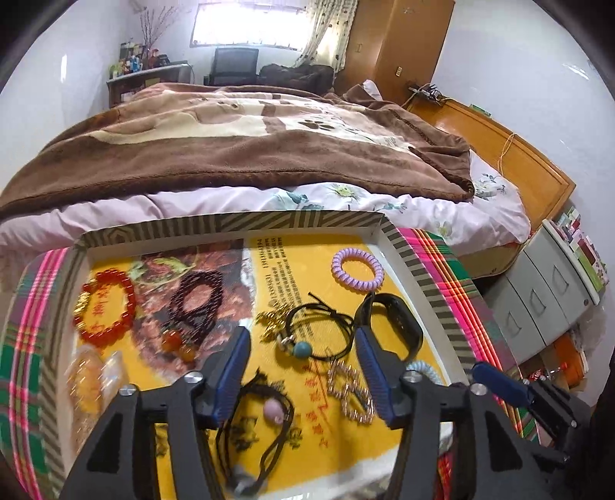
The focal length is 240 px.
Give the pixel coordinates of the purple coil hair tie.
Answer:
(357, 269)

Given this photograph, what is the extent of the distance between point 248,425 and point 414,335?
0.143 meters

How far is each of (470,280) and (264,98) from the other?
139.1cm

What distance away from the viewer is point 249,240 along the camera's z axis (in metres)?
0.224

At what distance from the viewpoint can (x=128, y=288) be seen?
15.8 centimetres

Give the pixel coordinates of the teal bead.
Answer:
(302,349)

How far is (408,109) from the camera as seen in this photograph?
4.965 feet

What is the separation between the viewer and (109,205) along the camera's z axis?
0.925 feet

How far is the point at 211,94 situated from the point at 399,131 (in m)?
0.997

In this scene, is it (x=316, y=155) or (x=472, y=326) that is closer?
(x=472, y=326)

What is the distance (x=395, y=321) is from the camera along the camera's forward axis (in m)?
0.191

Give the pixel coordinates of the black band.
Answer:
(391,319)

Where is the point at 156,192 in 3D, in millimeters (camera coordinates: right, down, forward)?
(-252, -130, 329)

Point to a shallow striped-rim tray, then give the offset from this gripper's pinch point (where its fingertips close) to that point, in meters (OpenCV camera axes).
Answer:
[268,223], offset (-0.034, -0.079, 0.090)

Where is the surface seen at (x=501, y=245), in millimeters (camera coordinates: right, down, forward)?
(709, -84, 631)

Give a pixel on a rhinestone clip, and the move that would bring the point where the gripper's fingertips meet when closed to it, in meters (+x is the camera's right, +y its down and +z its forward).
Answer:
[352,392], offset (0.034, 0.052, 0.018)

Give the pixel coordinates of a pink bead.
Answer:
(273,409)

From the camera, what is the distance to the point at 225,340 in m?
0.157

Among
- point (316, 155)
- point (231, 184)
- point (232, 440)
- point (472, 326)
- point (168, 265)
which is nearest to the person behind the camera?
point (232, 440)

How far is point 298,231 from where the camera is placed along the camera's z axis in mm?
237

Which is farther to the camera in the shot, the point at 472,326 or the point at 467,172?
the point at 467,172

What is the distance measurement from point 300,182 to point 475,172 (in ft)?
3.065

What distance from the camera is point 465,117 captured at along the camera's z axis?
1079 millimetres
